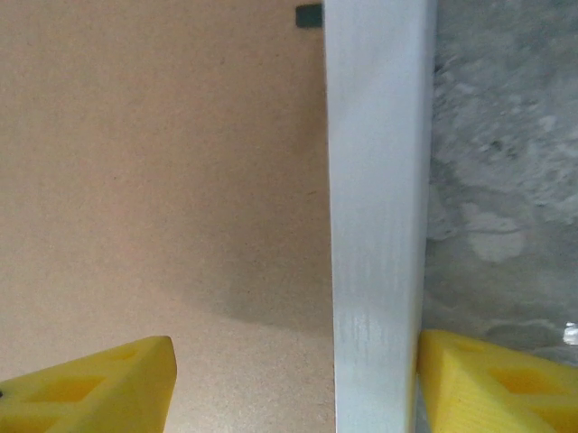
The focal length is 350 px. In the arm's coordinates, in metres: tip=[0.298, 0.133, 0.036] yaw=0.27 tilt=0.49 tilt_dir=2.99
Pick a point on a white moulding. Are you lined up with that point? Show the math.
White moulding: at (380, 42)
Going straight down, the gripper lands at: (324, 310)
Gap right in the image ~ 0.019 m
Gap up in the image ~ 0.074 m
Image right, in the arm's axes = (cos(yaw), sin(yaw)) = (cos(0.27), sin(0.27)) = (0.964, 0.267)
Image up, in the arm's axes = (-sin(yaw), cos(yaw)) = (-0.267, 0.964)
Move = gap right * image right + gap up * image up = 0.019 * (0.964, 0.267) + 0.074 * (-0.267, 0.964) = (-0.001, 0.076) m
Goal = tip + move = (0.298, 0.133) + (-0.001, 0.076) = (0.297, 0.209) m
Distance to move = sqrt((-0.001)**2 + 0.076**2) = 0.076 m
Lined up (within 0.02 m)? 0.076 >= 0.02, so no
